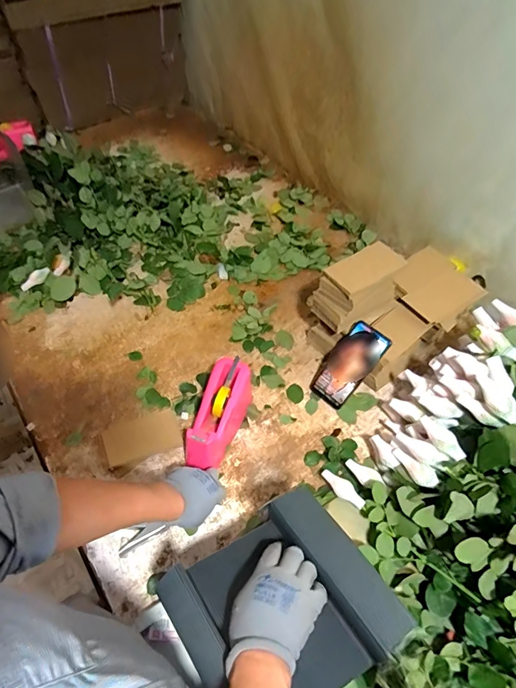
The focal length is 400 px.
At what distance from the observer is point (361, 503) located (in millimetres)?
644

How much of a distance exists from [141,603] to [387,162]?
3.646ft

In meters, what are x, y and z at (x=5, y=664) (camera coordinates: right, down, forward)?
(-0.151, 0.191, 0.193)

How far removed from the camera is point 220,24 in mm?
1438

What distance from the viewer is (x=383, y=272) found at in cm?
78.3

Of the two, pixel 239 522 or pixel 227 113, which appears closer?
pixel 239 522

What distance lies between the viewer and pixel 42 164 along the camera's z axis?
1139 mm

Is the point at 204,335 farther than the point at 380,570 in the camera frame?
Yes

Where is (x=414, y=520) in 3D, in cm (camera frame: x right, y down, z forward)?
(23.4, 27.1, 58.7)

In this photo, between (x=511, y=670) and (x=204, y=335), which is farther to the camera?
(x=204, y=335)

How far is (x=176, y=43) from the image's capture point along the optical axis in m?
1.489

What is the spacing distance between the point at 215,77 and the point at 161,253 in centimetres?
77.1

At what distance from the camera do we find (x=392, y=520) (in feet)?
2.040

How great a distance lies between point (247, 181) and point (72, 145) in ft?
1.856

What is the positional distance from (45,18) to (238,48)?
1.874ft

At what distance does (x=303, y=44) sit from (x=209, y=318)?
77.5 centimetres

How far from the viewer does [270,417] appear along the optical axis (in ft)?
2.587

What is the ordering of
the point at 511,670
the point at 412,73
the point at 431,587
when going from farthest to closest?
1. the point at 412,73
2. the point at 431,587
3. the point at 511,670

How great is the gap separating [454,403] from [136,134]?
1.311 metres

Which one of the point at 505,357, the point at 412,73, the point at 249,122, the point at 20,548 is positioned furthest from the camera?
the point at 249,122

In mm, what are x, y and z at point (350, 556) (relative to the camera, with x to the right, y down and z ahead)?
(125, 292, 510)

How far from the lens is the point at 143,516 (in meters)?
0.476

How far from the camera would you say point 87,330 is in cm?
91.0
